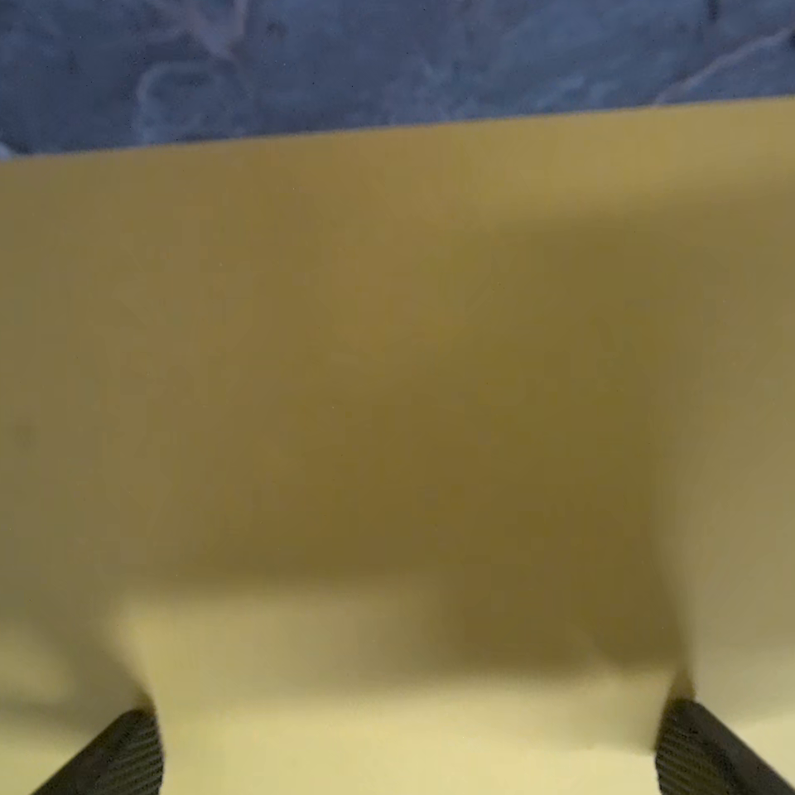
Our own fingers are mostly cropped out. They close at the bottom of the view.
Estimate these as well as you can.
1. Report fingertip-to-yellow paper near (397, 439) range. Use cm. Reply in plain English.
About 5.5cm.
